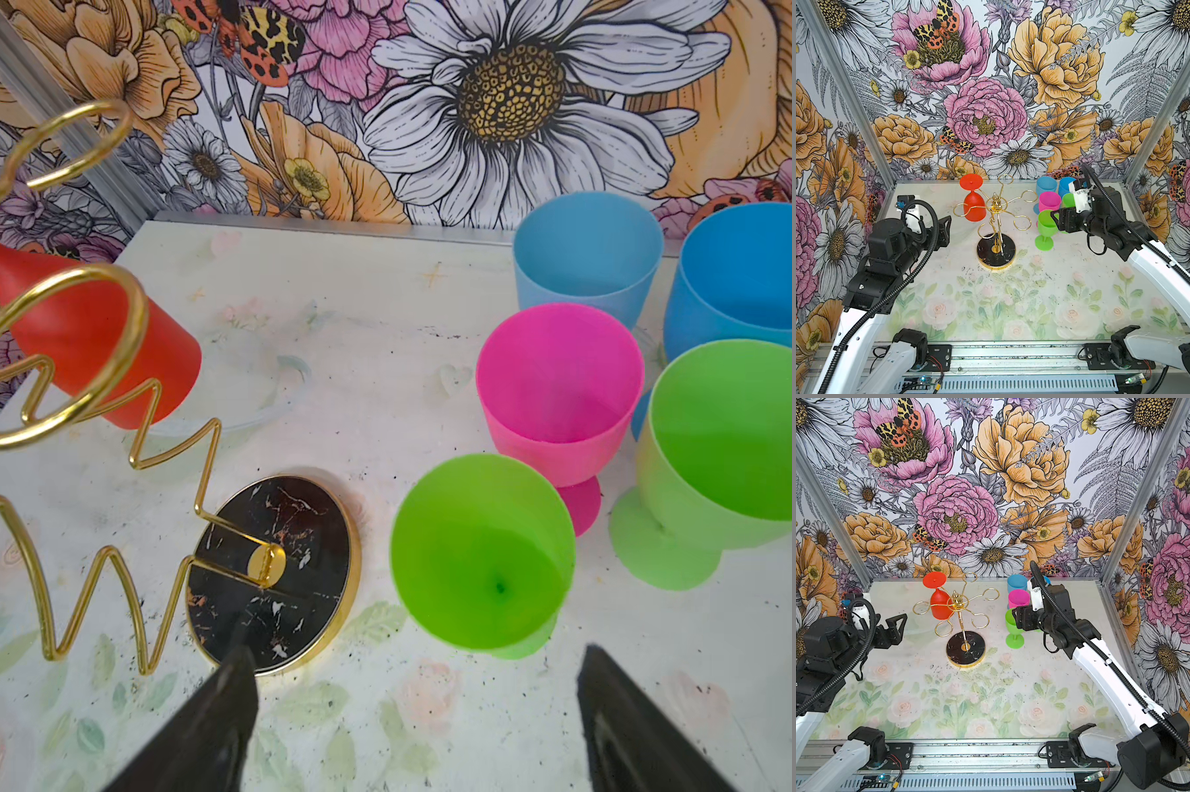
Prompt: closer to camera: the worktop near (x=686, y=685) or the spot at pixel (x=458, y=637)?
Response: the spot at pixel (x=458, y=637)

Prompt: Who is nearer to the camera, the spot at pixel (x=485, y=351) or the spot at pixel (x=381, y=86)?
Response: the spot at pixel (x=485, y=351)

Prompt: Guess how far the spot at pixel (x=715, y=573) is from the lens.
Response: 298 millimeters

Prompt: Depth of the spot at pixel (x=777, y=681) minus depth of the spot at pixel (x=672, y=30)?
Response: -77 millimeters

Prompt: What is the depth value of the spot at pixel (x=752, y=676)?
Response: 266 millimeters

